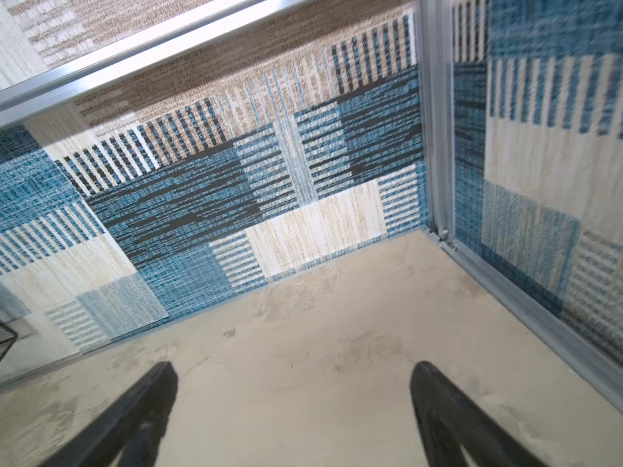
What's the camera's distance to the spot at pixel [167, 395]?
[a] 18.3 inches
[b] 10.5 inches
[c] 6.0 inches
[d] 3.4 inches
d
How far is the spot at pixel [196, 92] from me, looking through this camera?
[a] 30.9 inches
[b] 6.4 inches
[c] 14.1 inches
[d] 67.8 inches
c
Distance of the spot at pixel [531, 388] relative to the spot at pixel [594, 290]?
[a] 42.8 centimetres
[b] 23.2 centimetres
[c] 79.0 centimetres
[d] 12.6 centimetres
d
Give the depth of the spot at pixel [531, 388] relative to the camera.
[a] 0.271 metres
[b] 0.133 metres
a
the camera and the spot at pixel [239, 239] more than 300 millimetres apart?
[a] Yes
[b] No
a
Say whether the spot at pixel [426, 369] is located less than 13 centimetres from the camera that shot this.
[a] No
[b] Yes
b
